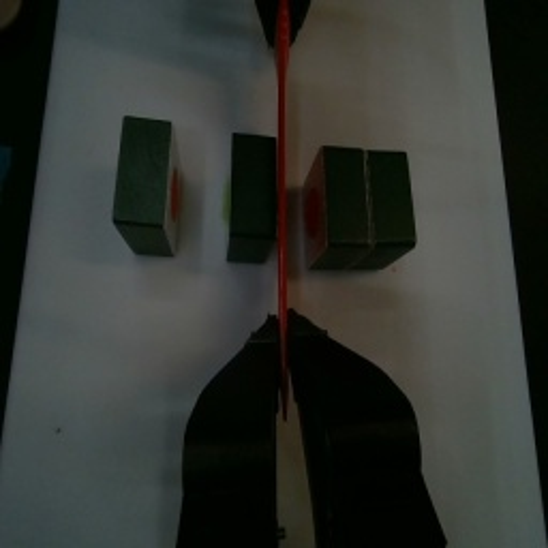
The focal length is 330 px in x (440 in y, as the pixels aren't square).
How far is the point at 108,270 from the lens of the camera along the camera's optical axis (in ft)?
0.498

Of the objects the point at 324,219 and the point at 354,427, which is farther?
the point at 324,219

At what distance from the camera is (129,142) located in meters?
0.127

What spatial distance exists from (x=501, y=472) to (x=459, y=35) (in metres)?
0.192

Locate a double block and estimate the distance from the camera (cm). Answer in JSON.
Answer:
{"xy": [364, 204], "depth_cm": 14.0}

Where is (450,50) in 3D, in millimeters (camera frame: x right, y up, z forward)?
(109, 107, 202)

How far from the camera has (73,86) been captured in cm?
16.3

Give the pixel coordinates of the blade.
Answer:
(281,193)

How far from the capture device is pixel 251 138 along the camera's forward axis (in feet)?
0.438

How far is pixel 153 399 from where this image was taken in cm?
14.6

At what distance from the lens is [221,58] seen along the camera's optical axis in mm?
177

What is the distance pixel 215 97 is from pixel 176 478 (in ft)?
0.462

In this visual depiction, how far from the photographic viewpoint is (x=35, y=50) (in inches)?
6.46

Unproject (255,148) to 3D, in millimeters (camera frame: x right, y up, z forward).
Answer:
(-7, 40, 133)

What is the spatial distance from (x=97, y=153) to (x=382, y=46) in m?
0.165

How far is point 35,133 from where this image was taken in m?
0.158

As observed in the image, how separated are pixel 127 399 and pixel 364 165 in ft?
0.424

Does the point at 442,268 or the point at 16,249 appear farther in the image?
the point at 442,268

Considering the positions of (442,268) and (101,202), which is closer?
(101,202)
